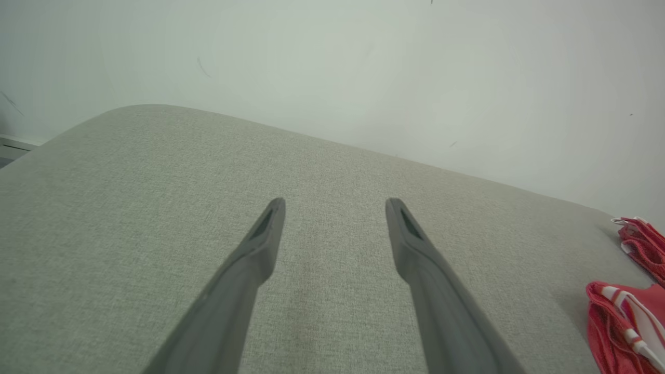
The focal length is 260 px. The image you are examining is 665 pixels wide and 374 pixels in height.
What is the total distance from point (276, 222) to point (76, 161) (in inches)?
11.43

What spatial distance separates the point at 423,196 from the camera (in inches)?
13.15

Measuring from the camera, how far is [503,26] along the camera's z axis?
45.5 centimetres

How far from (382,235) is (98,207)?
0.836 ft

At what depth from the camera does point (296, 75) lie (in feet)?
1.674

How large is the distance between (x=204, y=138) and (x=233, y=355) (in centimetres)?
31.6

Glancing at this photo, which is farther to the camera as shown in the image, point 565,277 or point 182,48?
point 182,48

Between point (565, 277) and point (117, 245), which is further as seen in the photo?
point (565, 277)

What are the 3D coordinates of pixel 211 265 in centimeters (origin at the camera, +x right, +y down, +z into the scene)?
(-9.0, 6.6, 19.2)

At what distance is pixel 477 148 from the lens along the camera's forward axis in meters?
0.599

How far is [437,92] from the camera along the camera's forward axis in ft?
1.727

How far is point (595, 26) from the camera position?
1.470 ft

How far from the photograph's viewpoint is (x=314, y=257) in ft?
0.706

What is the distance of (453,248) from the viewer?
0.871 feet

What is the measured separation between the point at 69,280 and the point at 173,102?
1.576ft

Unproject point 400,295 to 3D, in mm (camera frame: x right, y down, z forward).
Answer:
(57, 96, 206)

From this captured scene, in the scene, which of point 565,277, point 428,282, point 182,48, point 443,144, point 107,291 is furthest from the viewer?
point 443,144

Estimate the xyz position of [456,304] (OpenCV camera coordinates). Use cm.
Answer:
(3.1, 3.1, 6.1)

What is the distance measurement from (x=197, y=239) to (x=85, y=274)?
7.3 cm

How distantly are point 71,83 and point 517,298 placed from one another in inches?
33.78

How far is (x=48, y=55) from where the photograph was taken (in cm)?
49.3

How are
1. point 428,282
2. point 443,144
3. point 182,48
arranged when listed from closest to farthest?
point 428,282, point 182,48, point 443,144

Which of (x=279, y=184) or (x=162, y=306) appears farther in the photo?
(x=279, y=184)
